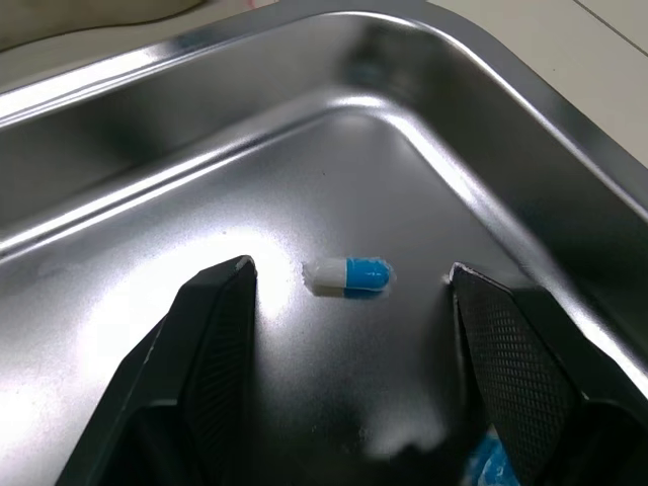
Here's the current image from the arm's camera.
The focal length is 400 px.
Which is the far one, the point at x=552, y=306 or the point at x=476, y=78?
the point at x=476, y=78

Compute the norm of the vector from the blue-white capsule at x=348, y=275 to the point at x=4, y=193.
approx. 0.092m

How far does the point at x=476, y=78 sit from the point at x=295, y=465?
approx. 0.109m

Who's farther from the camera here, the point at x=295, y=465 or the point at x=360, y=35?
the point at x=360, y=35

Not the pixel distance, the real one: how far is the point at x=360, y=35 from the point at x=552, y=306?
approx. 0.093m

